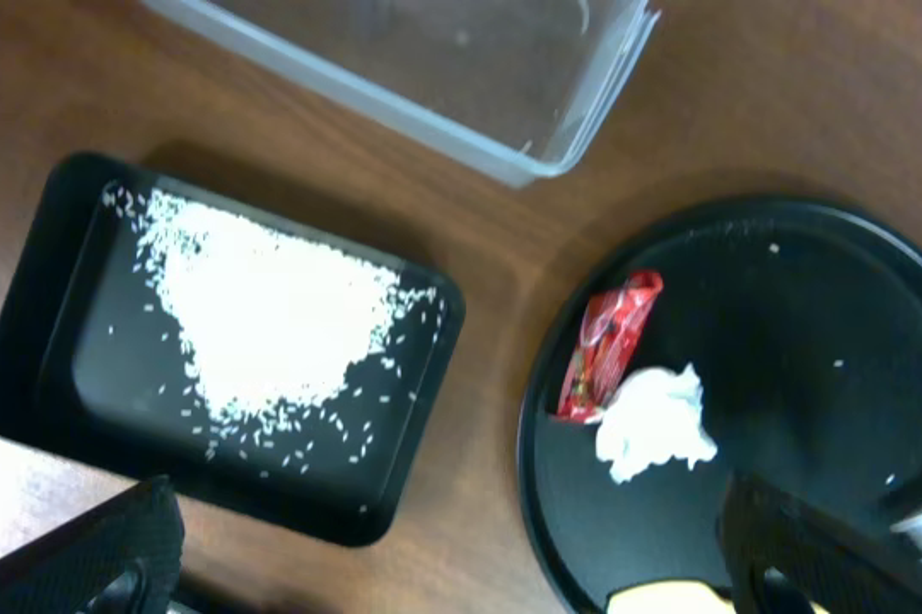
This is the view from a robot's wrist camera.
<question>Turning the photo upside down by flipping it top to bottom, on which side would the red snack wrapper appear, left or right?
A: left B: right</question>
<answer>B</answer>
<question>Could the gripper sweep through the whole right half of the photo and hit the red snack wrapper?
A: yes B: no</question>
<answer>A</answer>
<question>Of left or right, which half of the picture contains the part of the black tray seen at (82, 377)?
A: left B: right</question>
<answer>A</answer>
